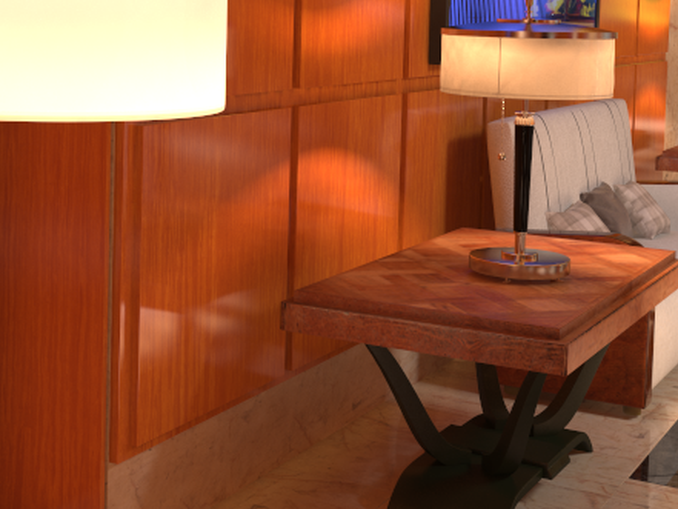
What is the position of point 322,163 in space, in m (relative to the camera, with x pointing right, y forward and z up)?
(-0.05, 3.97, 0.26)

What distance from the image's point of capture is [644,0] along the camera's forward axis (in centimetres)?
742

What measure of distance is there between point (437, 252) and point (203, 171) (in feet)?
3.22

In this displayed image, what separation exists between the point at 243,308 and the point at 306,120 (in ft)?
1.92

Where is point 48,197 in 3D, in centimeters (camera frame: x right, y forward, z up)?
(-67, 313, 13)

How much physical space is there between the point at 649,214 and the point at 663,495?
1.98m

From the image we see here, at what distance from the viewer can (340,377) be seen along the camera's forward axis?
4.37m

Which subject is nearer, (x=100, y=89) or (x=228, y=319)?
(x=100, y=89)

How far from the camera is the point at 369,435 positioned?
4.34 m

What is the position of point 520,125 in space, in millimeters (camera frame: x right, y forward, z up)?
(482, 3709, 348)

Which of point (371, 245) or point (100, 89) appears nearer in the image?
point (100, 89)

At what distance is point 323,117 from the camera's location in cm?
395

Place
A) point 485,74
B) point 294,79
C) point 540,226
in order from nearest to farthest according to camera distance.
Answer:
point 485,74, point 294,79, point 540,226

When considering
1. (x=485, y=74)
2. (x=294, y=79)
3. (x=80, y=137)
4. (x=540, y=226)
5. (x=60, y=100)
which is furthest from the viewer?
(x=540, y=226)

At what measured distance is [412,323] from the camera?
333 cm

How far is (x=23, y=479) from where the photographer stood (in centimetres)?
328

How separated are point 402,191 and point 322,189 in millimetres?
641

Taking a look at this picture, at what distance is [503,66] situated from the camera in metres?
3.50

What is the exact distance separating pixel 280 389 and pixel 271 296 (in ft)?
1.15

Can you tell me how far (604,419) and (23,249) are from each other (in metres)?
2.24

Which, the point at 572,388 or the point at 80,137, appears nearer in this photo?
the point at 80,137

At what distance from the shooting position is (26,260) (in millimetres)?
3184

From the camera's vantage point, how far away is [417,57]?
456 centimetres
